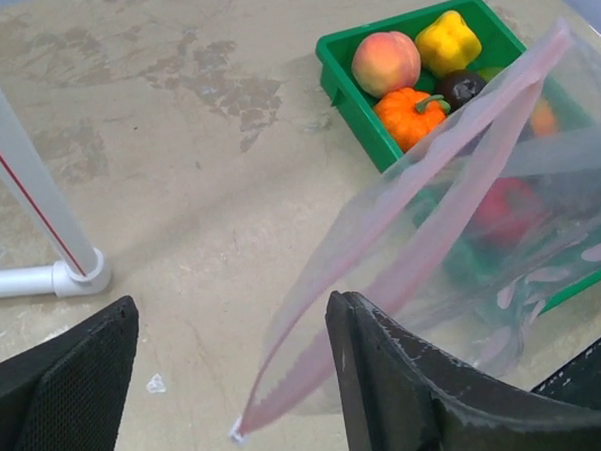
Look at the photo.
If I'm looking through this camera, how far away is the green tray seen at column 343, row 55?
(1) 165.7 cm
(2) 59.0 cm
(3) 98.9 cm
(4) 277.7 cm

(2) 59.0 cm

Could you estimate how far the food seen at column 412, row 114 is from the camera?
(1) 54.1 cm
(2) 102.6 cm
(3) 28.6 cm
(4) 194.6 cm

(1) 54.1 cm

So how far away from us is the table seen at column 176, row 169 in this picture?
(1) 24.3 cm
(2) 52.9 cm
(3) 250.4 cm
(4) 115.1 cm

(2) 52.9 cm

Identify whichever of the yellow pepper seen at column 447, row 40 and the point at column 68, row 371 lies farther from the camera.
(1) the point at column 68, row 371
(2) the yellow pepper seen at column 447, row 40

(2) the yellow pepper seen at column 447, row 40

Could you estimate how far the point at column 421, row 3 is from the camera?
(1) 37.9 cm
(2) 135.9 cm
(3) 71.7 cm

(3) 71.7 cm

Report the depth value at the point at column 312, row 138.
(1) 27.7 cm
(2) 120.1 cm
(3) 13.3 cm
(4) 57.7 cm

(4) 57.7 cm

Determine whether the point at column 76, row 169 or the point at column 97, row 404 is closer to the camera.
(1) the point at column 97, row 404
(2) the point at column 76, row 169

(1) the point at column 97, row 404

Identify whichever of the point at column 100, row 346 and the point at column 23, row 237 lies farther from the camera.
(1) the point at column 100, row 346
(2) the point at column 23, row 237

(2) the point at column 23, row 237

